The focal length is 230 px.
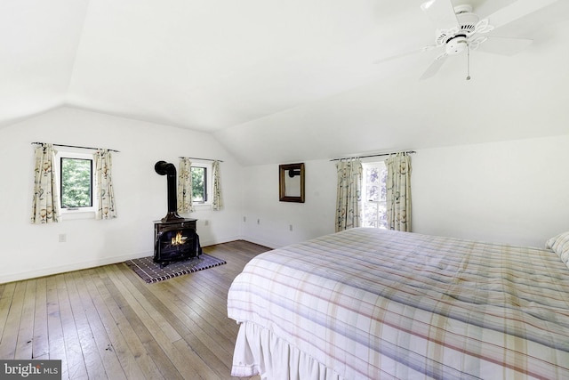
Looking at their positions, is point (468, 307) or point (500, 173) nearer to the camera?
point (468, 307)

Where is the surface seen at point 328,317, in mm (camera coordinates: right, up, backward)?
(235, -680, -1223)

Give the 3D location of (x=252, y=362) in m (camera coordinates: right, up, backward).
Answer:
(-0.24, -1.30, -1.72)

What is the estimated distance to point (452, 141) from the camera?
305 centimetres

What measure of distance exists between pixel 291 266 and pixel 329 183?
3.06 meters

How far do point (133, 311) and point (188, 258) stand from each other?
1.70 m

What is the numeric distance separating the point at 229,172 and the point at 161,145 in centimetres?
165

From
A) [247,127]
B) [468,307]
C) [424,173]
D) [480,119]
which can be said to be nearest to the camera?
[468,307]

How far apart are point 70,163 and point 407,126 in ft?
17.2

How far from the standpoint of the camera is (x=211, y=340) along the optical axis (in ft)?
6.77

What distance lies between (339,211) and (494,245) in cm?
225

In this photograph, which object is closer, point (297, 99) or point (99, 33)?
point (99, 33)

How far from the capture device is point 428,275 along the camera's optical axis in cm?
144

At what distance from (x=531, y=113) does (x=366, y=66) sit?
184 centimetres

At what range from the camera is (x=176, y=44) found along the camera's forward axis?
1.92 meters

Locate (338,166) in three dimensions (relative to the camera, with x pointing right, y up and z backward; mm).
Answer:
(993, 427, -4219)

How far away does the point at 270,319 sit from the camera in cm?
150

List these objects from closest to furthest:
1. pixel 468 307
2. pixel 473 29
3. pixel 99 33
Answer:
pixel 468 307 < pixel 473 29 < pixel 99 33

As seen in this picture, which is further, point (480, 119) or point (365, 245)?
point (480, 119)

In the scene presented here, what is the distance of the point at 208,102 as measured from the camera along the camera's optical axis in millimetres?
3309

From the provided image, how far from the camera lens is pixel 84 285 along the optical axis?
10.3 ft

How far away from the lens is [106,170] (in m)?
3.87

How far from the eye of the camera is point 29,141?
3.31 metres
